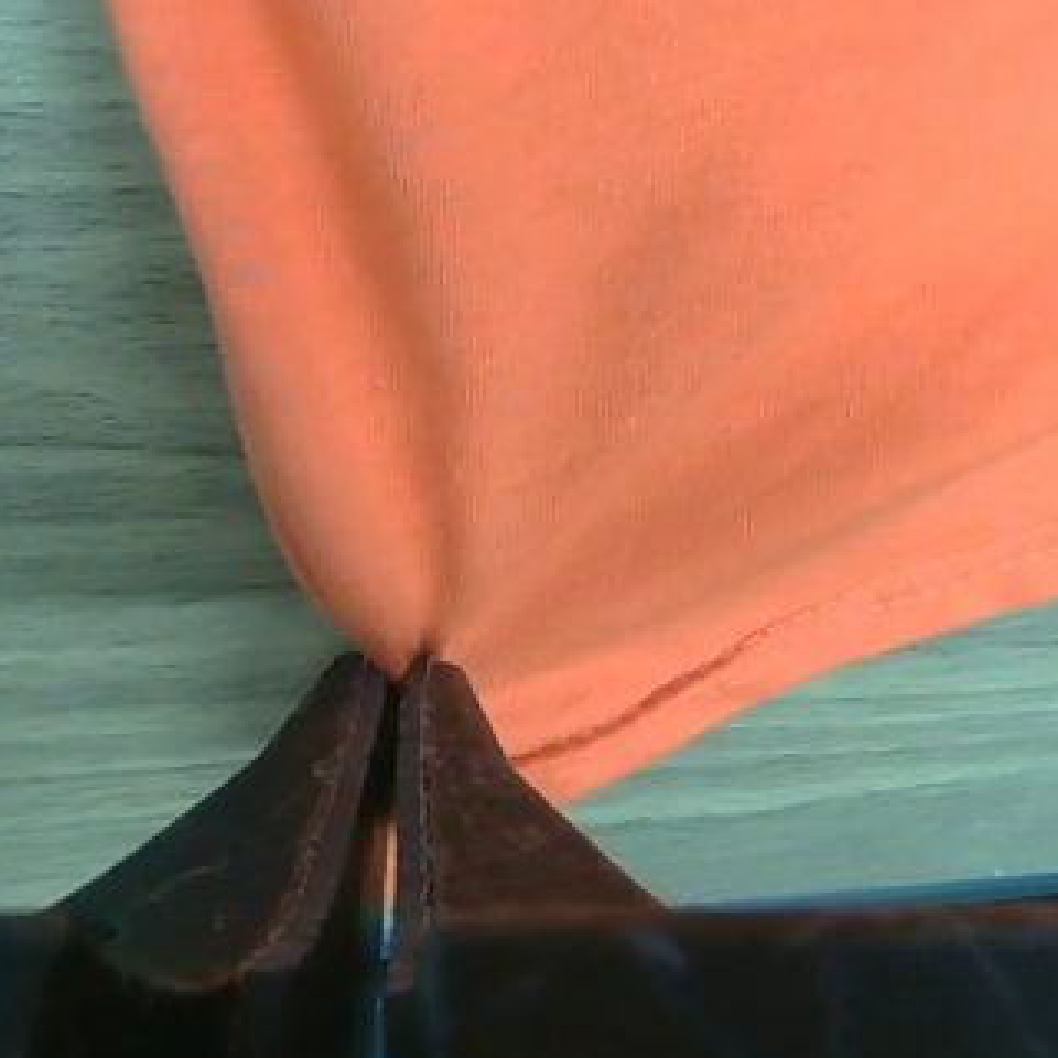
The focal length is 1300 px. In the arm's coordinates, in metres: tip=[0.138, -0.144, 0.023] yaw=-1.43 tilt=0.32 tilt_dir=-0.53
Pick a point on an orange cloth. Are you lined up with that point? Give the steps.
Orange cloth: at (805, 193)
Going straight down, the gripper lands at: (387, 641)
Gap right in the image ≈ 0.047 m
Gap up in the image ≈ 0.050 m
Image right, in the arm's axes = (cos(yaw), sin(yaw)) = (cos(-1.43), sin(-1.43)) = (0.140, -0.990)
Image up, in the arm's axes = (-sin(yaw), cos(yaw)) = (0.990, 0.140)
Move = gap right × image right + gap up × image up = 0.047 × (0.140, -0.990) + 0.050 × (0.990, 0.140) = (0.056, -0.040) m
Target = tip + move = (0.138, -0.144) + (0.056, -0.040) = (0.194, -0.184) m
Distance to move = √(0.056² + (-0.040)²) = 0.069 m
Lined up (within 0.02 m)? 0.069 ≥ 0.02, so no
